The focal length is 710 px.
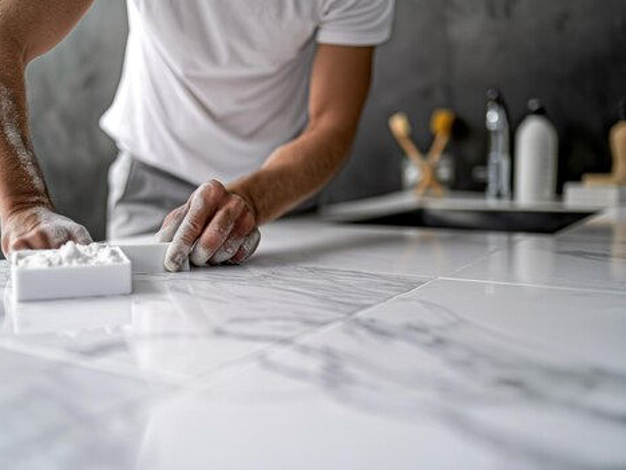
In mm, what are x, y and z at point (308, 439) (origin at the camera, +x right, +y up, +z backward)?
(-3, -131, -455)

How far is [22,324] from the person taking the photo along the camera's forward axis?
69cm

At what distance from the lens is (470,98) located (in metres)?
2.36

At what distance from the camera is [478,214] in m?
2.01

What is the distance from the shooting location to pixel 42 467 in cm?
42

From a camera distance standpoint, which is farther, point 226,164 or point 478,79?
point 478,79

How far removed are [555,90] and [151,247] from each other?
5.52 feet

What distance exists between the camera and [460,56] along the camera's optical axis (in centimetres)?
235

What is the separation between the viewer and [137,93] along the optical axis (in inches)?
65.4

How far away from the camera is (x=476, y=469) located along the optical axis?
42 cm

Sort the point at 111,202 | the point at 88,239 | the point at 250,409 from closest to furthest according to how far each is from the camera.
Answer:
the point at 250,409, the point at 88,239, the point at 111,202

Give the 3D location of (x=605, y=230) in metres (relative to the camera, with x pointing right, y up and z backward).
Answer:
(0.58, 0.01, -1.45)

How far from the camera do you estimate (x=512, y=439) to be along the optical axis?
45 centimetres

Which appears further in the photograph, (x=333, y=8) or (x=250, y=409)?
(x=333, y=8)

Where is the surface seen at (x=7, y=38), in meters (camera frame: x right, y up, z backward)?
(-0.48, 0.31, -1.10)

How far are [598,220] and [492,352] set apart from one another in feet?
3.75

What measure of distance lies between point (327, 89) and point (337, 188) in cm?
111

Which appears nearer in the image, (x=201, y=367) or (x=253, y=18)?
(x=201, y=367)

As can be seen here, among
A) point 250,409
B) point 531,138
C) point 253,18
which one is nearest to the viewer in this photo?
point 250,409

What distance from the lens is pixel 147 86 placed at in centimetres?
163

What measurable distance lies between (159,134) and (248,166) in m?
0.22

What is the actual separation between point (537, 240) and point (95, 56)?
217cm

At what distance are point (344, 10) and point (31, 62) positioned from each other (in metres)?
0.66
